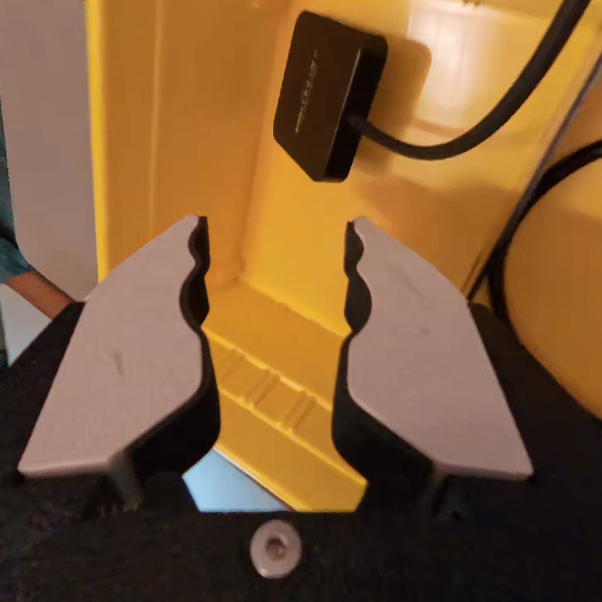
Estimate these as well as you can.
(1) Depth reading at the switch @ (x=329, y=94), in millimeters? Answer in a sentence.
Solution: The depth is 163mm.
(2) Guess how far the spot at (x=573, y=290) is from the lens. Answer in millimeters. Answer in a sentence.
Solution: I'd estimate 192mm.
(3) Camera-to-spot at (x=475, y=78) range, in millimeters? Answer in a sentence.
Solution: The spot at (x=475, y=78) sits about 169mm away.
(4) Which is nearer to us in this shot, the spot at (x=255, y=404) or the spot at (x=117, y=291)? Tell me briefly.
Solution: The spot at (x=117, y=291), it seems.
(5) Which sits closer to the camera, the spot at (x=172, y=320) or the spot at (x=563, y=263), in this frame? Answer in a sentence.
Solution: It's the spot at (x=172, y=320).
(6) How far are the spot at (x=255, y=404) and the switch @ (x=329, y=94) from each other, in millimeters? Answer in a sentence.
Solution: My estimate is 153mm.
(7) Let me know the depth of the spot at (x=104, y=27). Answer in millimeters. Tell me briefly.
Solution: About 129mm.
(8) Estimate the true distance between the spot at (x=573, y=290) and the spot at (x=117, y=291). Answer in millimeters. Tell me briefly.
Solution: Just about 188mm.
